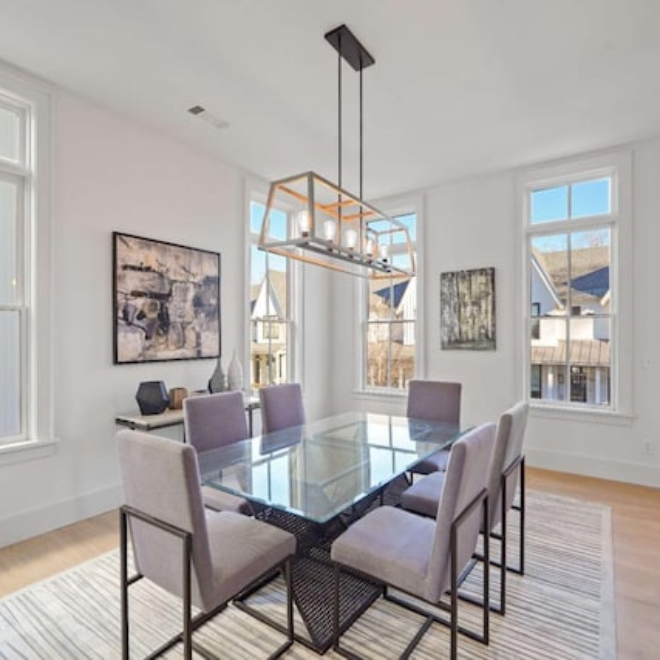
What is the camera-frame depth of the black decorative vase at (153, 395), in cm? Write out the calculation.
Opposite edges: (153, 380), (152, 415)
Physical size across the line of sight ≈ 27.3 cm
Size in the image = √((153 - 152)² + (415 - 380)²) = 35 px
Focal length ≈ 420 px
Distance from the camera = focal length × physical size / size in the image = 420 × 27.3 / 35 = 327.6 cm
